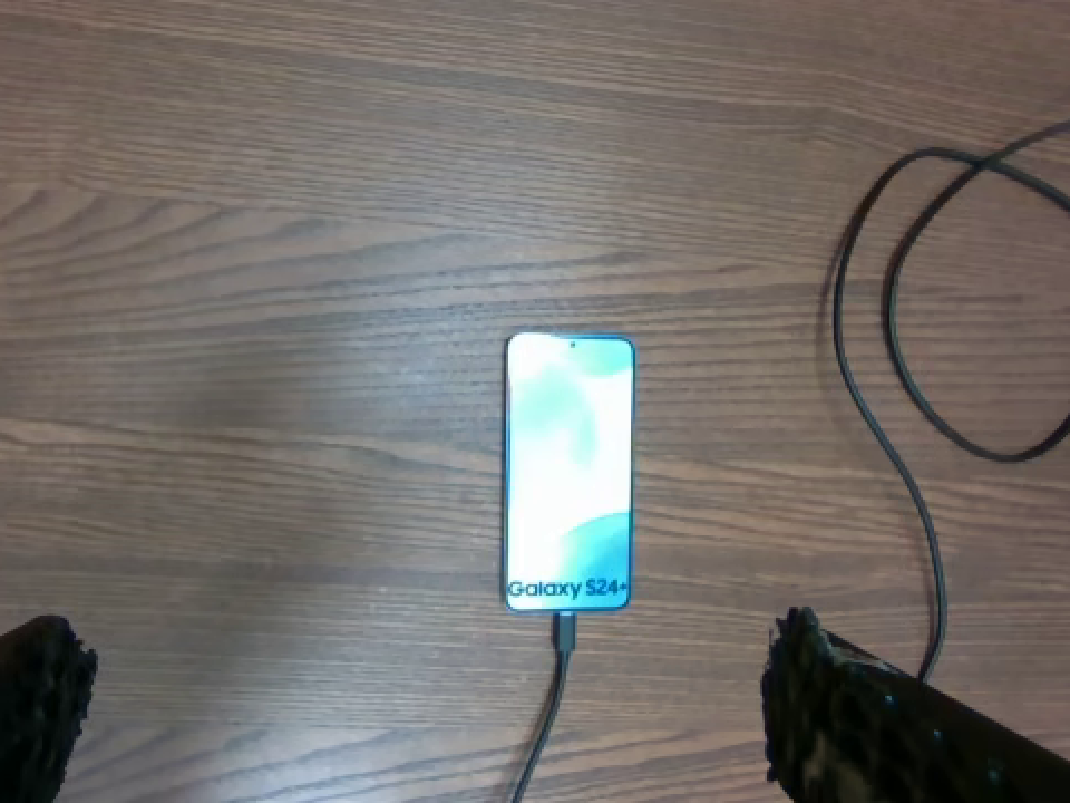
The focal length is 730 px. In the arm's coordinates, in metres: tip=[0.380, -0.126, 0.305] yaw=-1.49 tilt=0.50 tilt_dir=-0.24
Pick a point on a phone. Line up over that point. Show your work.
Phone: at (571, 371)
Spot straight below the gripper: (339, 471)
Error right in the picture: about 0.130 m
Error up in the picture: about 0.058 m
Picture right, in the arm's axes = (cos(yaw), sin(yaw)) = (cos(-1.49), sin(-1.49)) = (0.081, -0.997)
Picture up, in the arm's axes = (-sin(yaw), cos(yaw)) = (0.997, 0.081)
Move = error right * picture right + error up * picture up = 0.130 * (0.081, -0.997) + 0.058 * (0.997, 0.081) = (0.068, -0.125) m
Target = tip + move = (0.380, -0.126) + (0.068, -0.125) = (0.448, -0.251) m
Length of the move = sqrt(0.068^2 + (-0.125)^2) = 0.142 m
Already lined up (within 0.02 m)? 0.142 >= 0.02, so no
